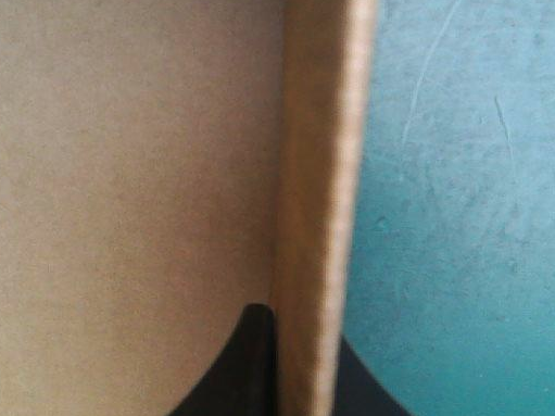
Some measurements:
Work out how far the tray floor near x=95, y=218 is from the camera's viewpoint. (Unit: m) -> around 0.159 m
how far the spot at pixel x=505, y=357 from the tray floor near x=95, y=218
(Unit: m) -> around 0.138 m
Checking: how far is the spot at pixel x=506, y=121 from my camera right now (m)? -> around 0.160 m
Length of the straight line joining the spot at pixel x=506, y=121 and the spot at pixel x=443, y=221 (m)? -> around 0.035 m
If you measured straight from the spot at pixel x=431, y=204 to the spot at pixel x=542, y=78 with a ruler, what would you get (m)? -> around 0.048 m
